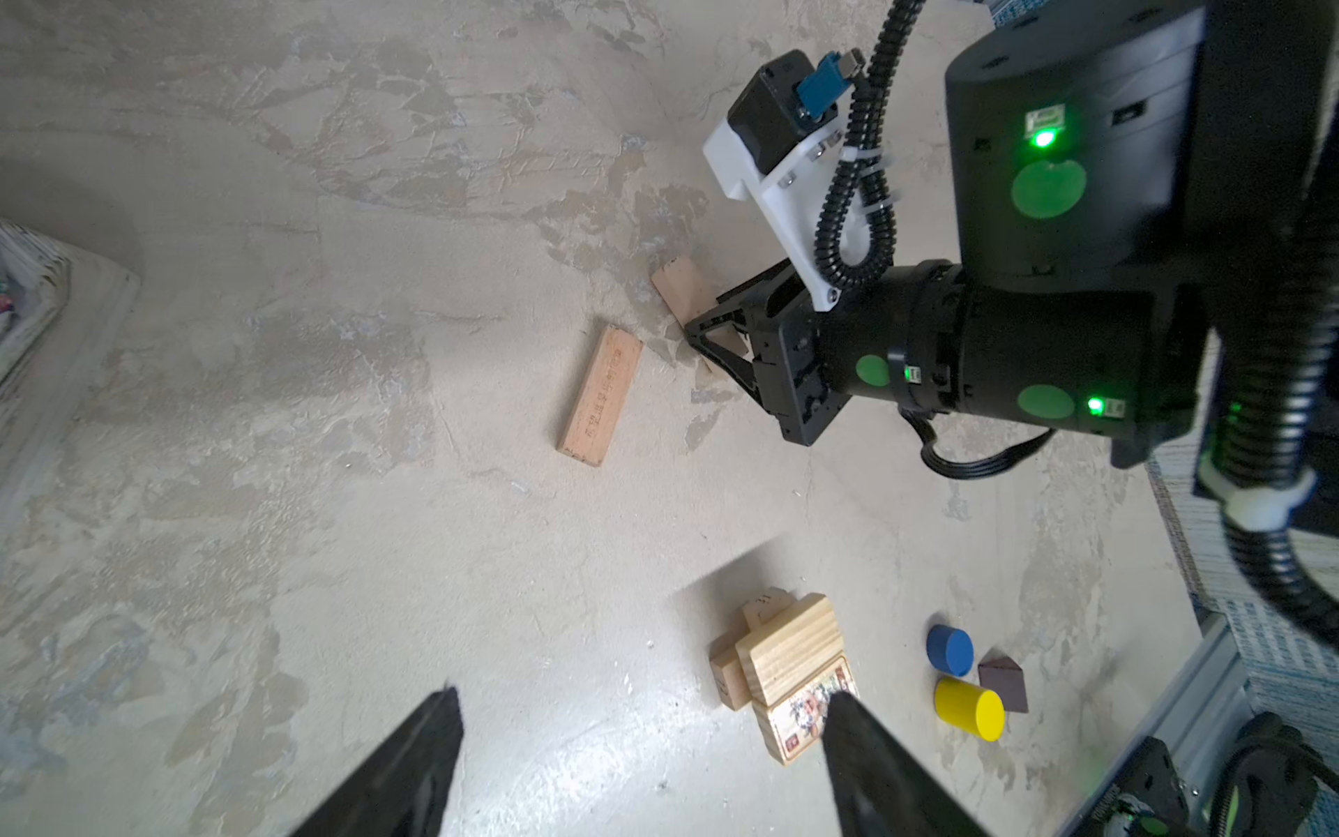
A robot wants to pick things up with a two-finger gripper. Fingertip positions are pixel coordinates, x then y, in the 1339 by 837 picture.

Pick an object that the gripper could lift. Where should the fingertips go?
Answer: [[563, 379], [634, 415]]

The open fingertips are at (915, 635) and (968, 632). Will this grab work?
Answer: Yes

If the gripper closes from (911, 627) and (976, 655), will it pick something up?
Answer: Yes

